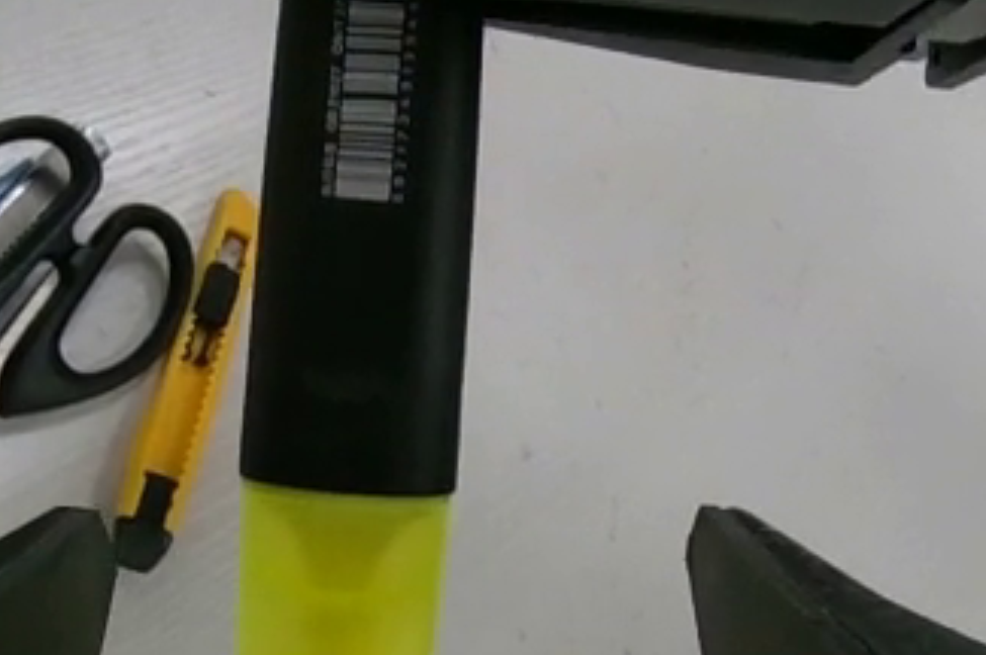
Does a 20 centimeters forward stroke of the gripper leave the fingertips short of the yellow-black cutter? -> Nope
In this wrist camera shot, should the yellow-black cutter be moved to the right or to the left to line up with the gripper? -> Right
